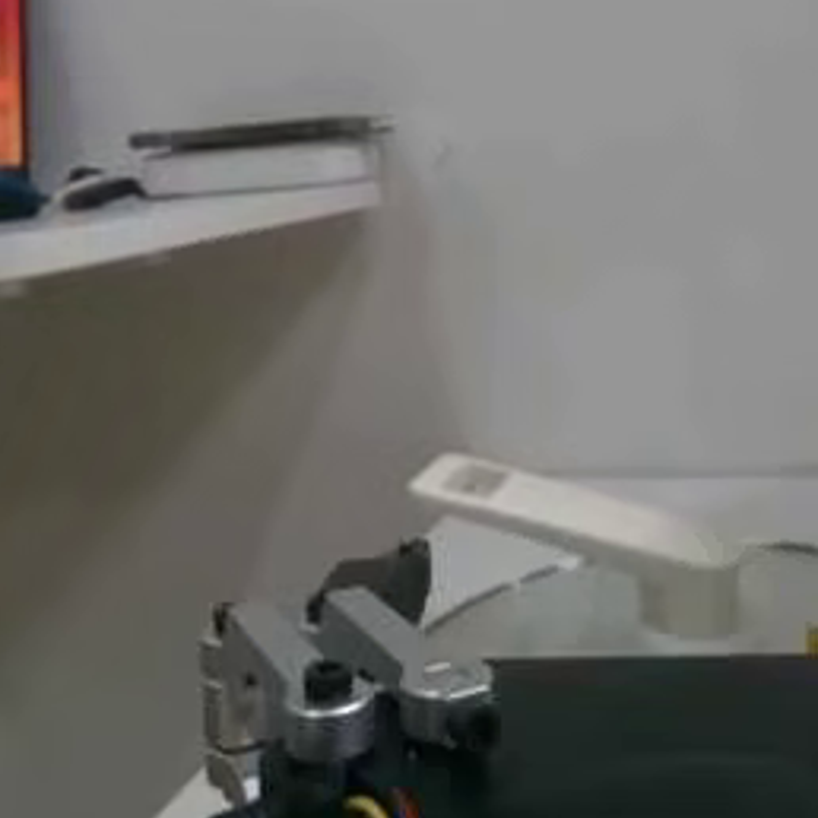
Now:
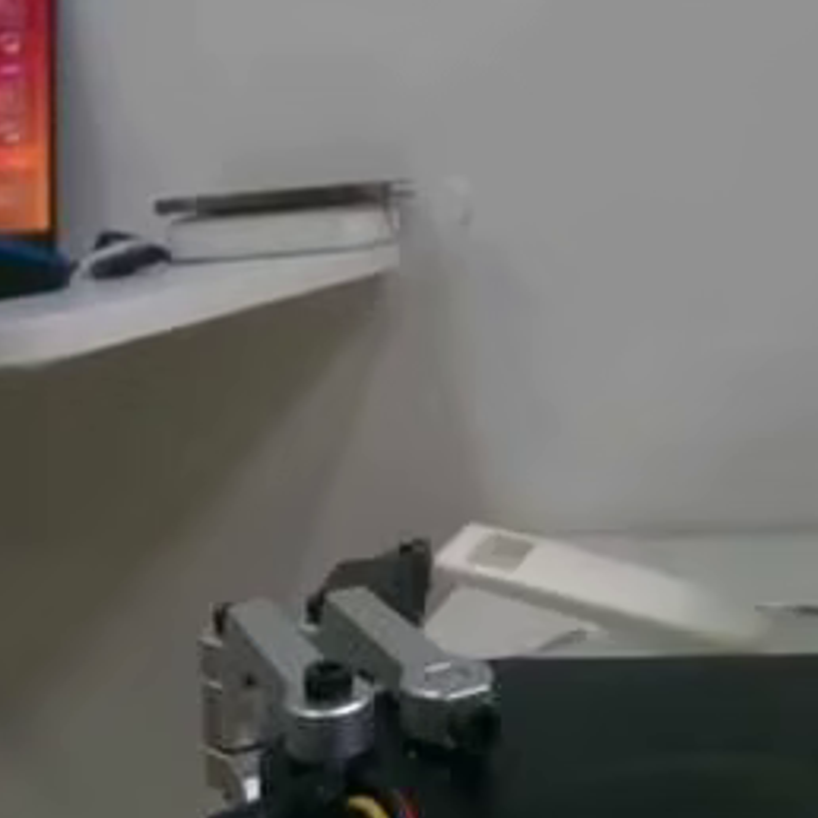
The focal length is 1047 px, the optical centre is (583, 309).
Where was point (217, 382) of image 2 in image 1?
[194, 321]
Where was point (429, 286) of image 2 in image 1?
[408, 221]
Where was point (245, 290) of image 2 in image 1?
[220, 220]
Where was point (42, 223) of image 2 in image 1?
[15, 158]
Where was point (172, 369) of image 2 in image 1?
[149, 308]
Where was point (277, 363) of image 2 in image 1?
[255, 302]
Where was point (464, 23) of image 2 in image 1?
out of view
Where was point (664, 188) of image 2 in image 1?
[646, 126]
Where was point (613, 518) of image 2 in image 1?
[592, 458]
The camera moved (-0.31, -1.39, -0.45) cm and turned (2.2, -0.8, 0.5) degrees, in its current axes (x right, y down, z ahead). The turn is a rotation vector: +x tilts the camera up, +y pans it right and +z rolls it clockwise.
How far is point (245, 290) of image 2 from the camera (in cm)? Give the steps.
Match in image 1: (220, 220)
Lens distortion: small
Corrected for the turn = (220, 220) rotated by (-2.2, 0.8, -0.5) degrees = (237, 264)
Parallax in y = 264 − 290 = -26 px
Pixels from centre = 264 − 309 = -45 px
Depth = (focal length × move down − pixels from centre × move ahead) / parallax = (1047 × (-1.39) − (-45) × (-0.45)) / (-26) = (-1455.33 − 20.25) / (-26) = -1475.58 / (-26) = 56.8 cm
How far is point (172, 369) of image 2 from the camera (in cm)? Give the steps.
Match in image 1: (149, 308)
Lens distortion: small
Corrected for the turn = (149, 308) rotated by (-2.2, 0.8, -0.5) degrees = (166, 352)
Parallax in y = 352 − 369 = -17 px
Pixels from centre = 352 − 309 = 43 px
Depth = (focal length × move down − pixels from centre × move ahead) / parallax = (1047 × (-1.39) − 43 × (-0.45)) / (-17) = (-1455.33 − (-19.35)) / (-17) = -1435.98 / (-17) = 84.5 cm
